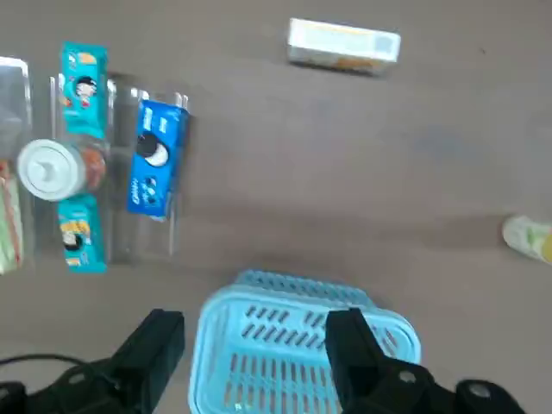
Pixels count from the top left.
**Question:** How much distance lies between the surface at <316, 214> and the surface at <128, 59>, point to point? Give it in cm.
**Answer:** 42.2 cm

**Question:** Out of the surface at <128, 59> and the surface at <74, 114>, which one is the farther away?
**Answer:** The surface at <128, 59>

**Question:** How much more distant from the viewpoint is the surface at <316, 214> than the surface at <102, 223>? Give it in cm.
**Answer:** 9.0 cm

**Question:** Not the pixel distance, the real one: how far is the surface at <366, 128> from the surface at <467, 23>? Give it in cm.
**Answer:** 23.7 cm

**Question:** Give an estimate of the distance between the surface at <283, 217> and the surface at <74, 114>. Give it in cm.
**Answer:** 36.5 cm

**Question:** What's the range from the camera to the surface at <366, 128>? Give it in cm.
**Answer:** 59.0 cm

